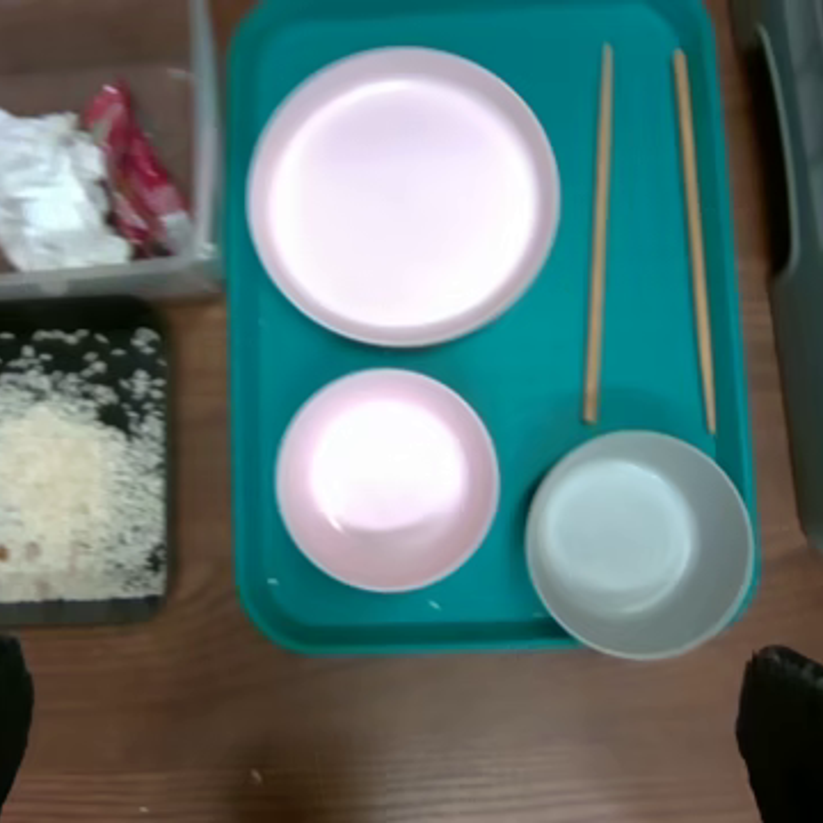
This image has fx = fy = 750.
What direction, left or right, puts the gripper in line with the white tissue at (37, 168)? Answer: Going by the photo, left.
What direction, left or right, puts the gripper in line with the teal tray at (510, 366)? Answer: Going by the photo, right.
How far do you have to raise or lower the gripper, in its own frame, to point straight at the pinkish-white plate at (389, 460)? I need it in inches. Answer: Move 5.8 in down.
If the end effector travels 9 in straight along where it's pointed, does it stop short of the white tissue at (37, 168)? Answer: Yes
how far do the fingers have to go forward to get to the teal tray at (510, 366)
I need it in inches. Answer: The teal tray at (510, 366): 13.8 in.
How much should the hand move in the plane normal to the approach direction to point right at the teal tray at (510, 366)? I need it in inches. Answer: Go 2.9 in right and 4.0 in down.
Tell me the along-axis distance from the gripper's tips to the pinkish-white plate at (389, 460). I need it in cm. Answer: Around 31.5 cm forward.
